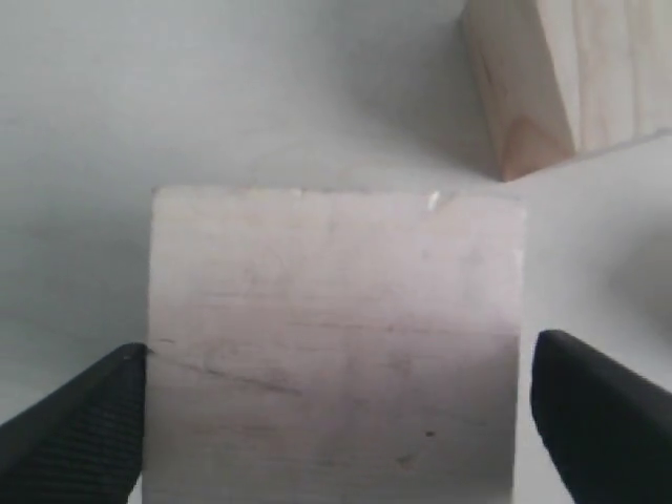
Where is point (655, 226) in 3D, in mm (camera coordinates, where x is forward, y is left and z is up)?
(183, -113, 2)

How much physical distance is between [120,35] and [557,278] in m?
0.180

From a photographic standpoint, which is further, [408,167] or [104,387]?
[408,167]

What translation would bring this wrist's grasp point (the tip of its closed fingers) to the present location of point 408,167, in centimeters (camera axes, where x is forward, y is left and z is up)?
(6.6, -2.5, 5.7)

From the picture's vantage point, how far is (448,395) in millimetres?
107

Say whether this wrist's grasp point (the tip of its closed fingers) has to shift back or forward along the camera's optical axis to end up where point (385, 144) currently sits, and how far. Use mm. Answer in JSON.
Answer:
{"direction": "forward", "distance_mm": 66}

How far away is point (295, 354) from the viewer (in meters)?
0.107

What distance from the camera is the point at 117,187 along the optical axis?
0.624 feet

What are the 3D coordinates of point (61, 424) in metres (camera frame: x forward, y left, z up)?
(0.084, 0.044, -0.031)

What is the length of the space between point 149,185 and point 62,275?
46mm

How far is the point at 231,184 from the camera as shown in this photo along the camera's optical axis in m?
0.188

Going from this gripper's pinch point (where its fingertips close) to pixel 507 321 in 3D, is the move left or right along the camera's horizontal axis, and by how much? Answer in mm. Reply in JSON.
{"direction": "right", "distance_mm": 34}

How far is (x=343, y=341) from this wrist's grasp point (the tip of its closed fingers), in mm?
17

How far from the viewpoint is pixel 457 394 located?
10.7 cm

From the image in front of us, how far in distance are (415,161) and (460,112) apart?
0.023 m

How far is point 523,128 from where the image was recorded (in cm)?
15.4

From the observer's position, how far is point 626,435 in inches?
3.36

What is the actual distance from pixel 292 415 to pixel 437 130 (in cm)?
11.7

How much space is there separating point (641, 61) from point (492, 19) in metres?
0.046

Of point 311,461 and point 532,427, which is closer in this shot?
point 311,461

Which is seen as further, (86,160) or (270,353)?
(86,160)

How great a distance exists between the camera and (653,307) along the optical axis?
0.184 m

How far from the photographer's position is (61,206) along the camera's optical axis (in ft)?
0.627

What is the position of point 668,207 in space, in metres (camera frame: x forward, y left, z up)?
(0.183, -0.117, 0.008)

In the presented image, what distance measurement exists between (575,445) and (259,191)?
0.081 meters
